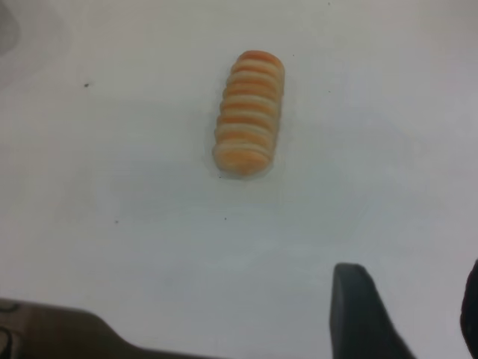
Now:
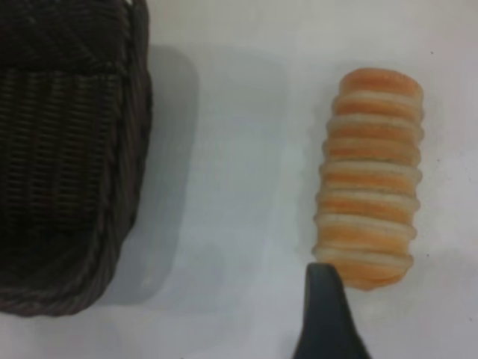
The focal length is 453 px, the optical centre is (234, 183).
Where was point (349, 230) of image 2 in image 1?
[235, 132]
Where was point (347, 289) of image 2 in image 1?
[231, 180]
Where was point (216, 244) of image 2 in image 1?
[148, 154]
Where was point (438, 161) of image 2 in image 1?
[295, 112]
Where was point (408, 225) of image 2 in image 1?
[271, 133]
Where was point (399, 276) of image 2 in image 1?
[264, 160]
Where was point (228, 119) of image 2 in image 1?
[163, 81]
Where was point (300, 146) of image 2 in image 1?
[210, 99]
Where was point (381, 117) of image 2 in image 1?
[258, 73]
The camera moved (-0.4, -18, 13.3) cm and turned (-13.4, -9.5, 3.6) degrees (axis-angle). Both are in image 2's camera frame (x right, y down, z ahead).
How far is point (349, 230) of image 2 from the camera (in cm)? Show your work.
Match in image 1: (235, 132)
Lens distortion: small
With the camera's turn undone = (235, 132) rotated by (13.4, 9.5, -3.6) degrees = (306, 16)
Shift in y = 16 - 230 = -214 px
Pixels from centre = 16 - 183 = -167 px
Depth = (focal length · move down - pixels from centre · move ahead) / shift = (453 · (-18) - (-167) · 13.3) / (-214) = (-8154 - (-2221.1)) / (-214) = -5932.9 / (-214) = 27.7 cm
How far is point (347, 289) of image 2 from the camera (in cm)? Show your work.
Match in image 1: (231, 180)
Lens distortion: small
With the camera's turn undone = (231, 180) rotated by (13.4, 9.5, -3.6) degrees = (304, 69)
Shift in y = 69 - 289 = -220 px
Pixels from centre = 69 - 183 = -114 px
Depth = (focal length · move down - pixels from centre · move ahead) / shift = (453 · (-18) - (-114) · 13.3) / (-220) = (-8154 - (-1516.2)) / (-220) = -6637.8 / (-220) = 30.2 cm
